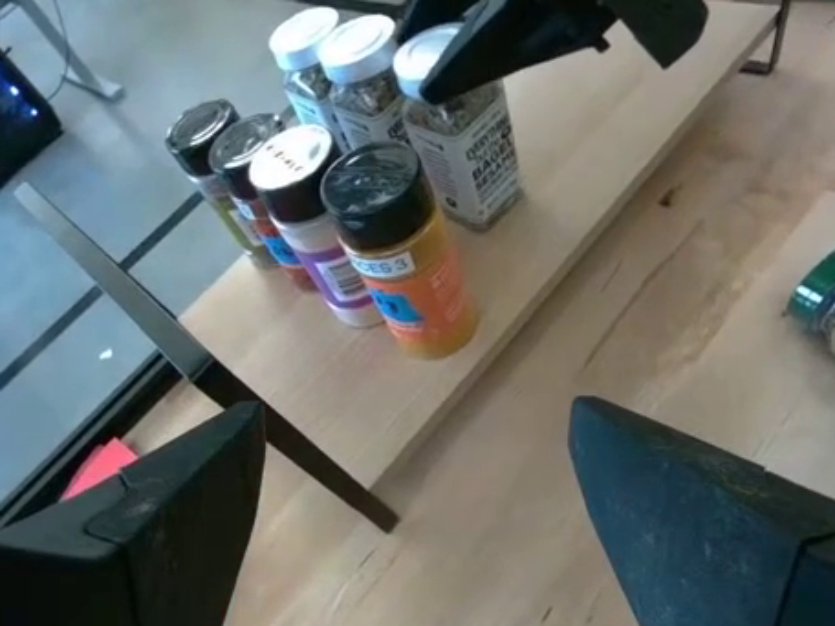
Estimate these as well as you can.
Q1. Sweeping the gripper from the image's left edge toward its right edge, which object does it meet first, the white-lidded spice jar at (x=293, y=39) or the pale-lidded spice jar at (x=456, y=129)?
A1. the white-lidded spice jar

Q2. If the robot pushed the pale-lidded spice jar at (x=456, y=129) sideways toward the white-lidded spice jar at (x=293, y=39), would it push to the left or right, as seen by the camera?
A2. left

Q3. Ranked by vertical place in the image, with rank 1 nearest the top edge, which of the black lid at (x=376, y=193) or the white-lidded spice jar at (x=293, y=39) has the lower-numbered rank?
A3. the white-lidded spice jar

